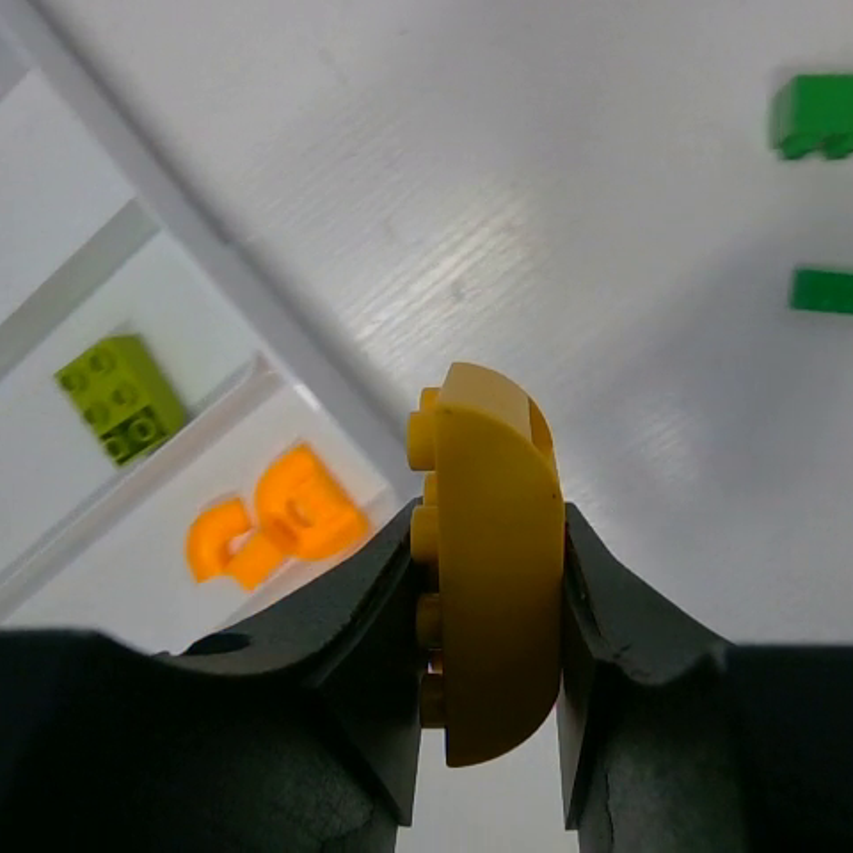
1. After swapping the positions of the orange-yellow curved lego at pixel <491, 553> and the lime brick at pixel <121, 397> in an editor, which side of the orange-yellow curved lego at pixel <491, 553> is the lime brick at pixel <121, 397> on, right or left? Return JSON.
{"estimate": "right"}
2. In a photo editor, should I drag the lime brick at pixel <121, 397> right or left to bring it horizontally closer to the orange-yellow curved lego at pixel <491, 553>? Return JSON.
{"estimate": "right"}
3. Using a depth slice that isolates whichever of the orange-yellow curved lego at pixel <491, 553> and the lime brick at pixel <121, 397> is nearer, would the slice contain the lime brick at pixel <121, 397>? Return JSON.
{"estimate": "no"}
